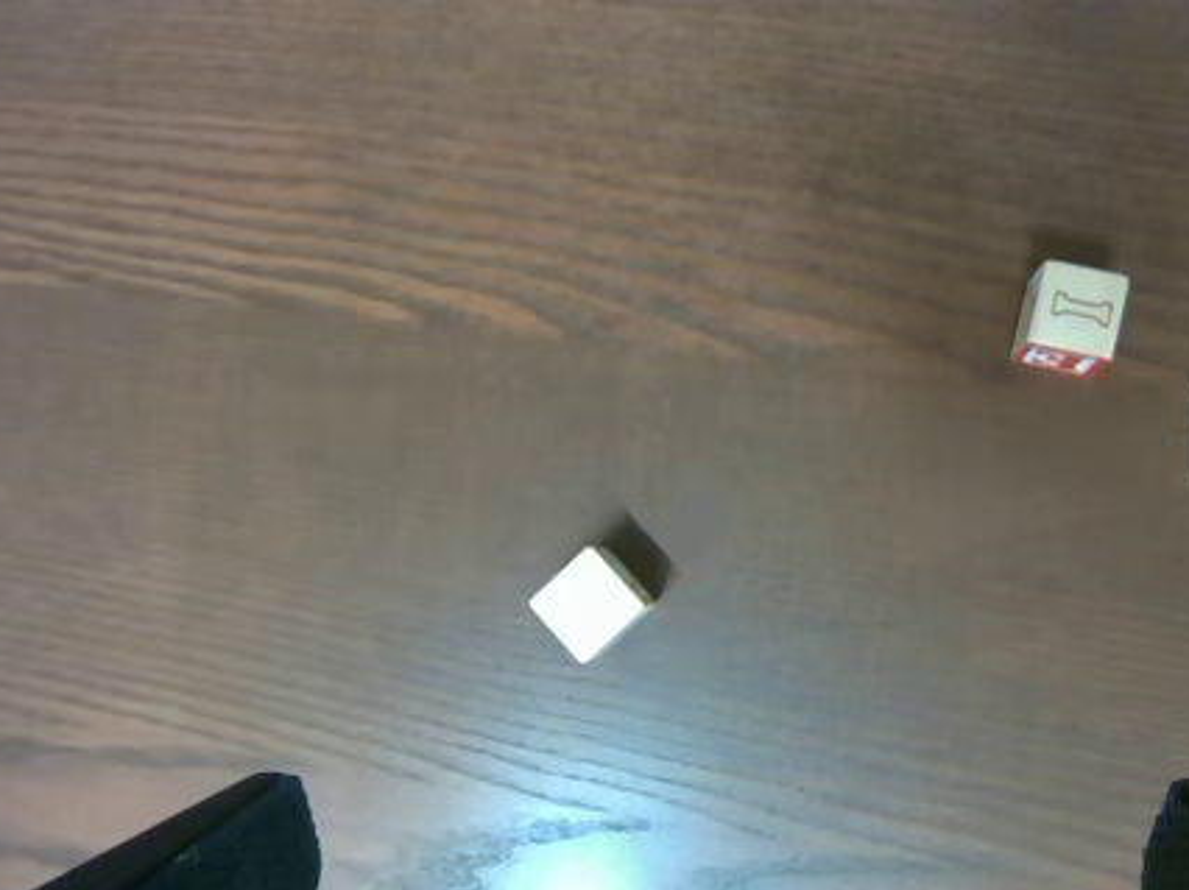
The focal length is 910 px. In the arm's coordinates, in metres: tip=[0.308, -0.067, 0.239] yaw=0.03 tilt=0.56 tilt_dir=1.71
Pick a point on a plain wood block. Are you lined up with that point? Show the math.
Plain wood block: at (593, 601)
Where the gripper would land: (763, 657)
Error right in the picture ≈ -0.059 m
Error up in the picture ≈ 0.021 m
Picture right, in the arm's axes = (cos(yaw), sin(yaw)) = (cos(0.03), sin(0.03)) = (1.000, 0.030)
Picture up, in the arm's axes = (-sin(yaw), cos(yaw)) = (-0.030, 1.000)
Move = error right · picture right + error up · picture up = -0.059 · (1.000, 0.030) + 0.021 · (-0.030, 1.000) = (-0.060, 0.019) m
Target = tip + move = (0.308, -0.067) + (-0.060, 0.019) = (0.248, -0.048) m
Length of the move = √((-0.060)² + 0.019²) = 0.063 m
Lined up (within 0.02 m)? 0.063 ≥ 0.02, so no
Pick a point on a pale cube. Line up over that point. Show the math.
Pale cube: at (1070, 319)
Where the gripper would land: (763, 657)
Error right in the picture ≈ 0.106 m
Error up in the picture ≈ 0.119 m
Picture right, in the arm's axes = (cos(yaw), sin(yaw)) = (cos(0.03), sin(0.03)) = (1.000, 0.030)
Picture up, in the arm's axes = (-sin(yaw), cos(yaw)) = (-0.030, 1.000)
Move = error right · picture right + error up · picture up = 0.106 · (1.000, 0.030) + 0.119 · (-0.030, 1.000) = (0.102, 0.122) m
Target = tip + move = (0.308, -0.067) + (0.102, 0.122) = (0.410, 0.055) m
Length of the move = √(0.102² + 0.122²) = 0.159 m
Already lined up (within 0.02 m)? 0.159 ≥ 0.02, so no
